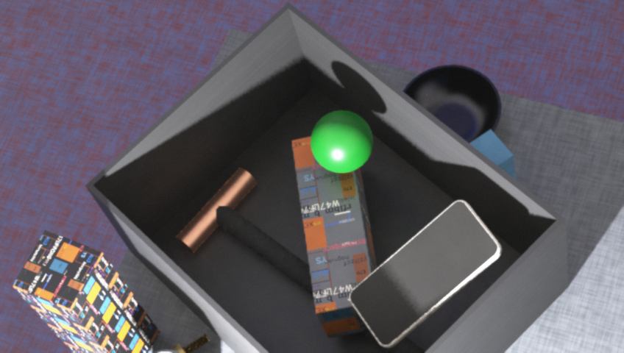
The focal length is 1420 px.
Seen from the camera, the phone at (424, 273) lies at a depth of 1.42 metres.
The camera sees point (592, 211) at a depth of 1.56 metres.
Relative to the camera, the hammer at (256, 240) sits at a depth of 1.59 metres.
The real-world distance between the box at (334, 238) and the hammer at (256, 240) is approximately 0.12 metres.
The estimated depth of the box at (334, 238) from the camera is 1.50 metres.
In the depth comparison of point (408, 31) and point (355, 293), the closer one is point (355, 293).
The distance between the lens and point (230, 192) is 1.62 metres.
